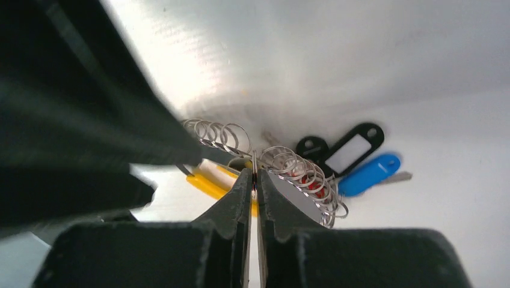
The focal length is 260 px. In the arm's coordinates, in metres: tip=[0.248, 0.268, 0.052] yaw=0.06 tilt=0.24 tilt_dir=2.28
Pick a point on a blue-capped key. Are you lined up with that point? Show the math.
Blue-capped key: pixel (367, 174)
Where the gripper would land: (263, 131)
Error right in the picture: about 0.077 m
Error up in the picture: about -0.027 m
Picture right, in the arm's axes = (cos(yaw), sin(yaw)) = (cos(0.06), sin(0.06)) = (0.998, 0.060)
Picture up, in the arm's axes = (-sin(yaw), cos(yaw)) = (-0.060, 0.998)
Move = error right * picture right + error up * picture up = 0.077 * (0.998, 0.060) + (-0.027) * (-0.060, 0.998) = (0.078, -0.022) m
Target = tip + move = (0.248, 0.268) + (0.078, -0.022) = (0.326, 0.246) m
Distance to move = sqrt(0.078^2 + (-0.022)^2) = 0.081 m
Lined up (within 0.02 m)? 0.081 >= 0.02, so no
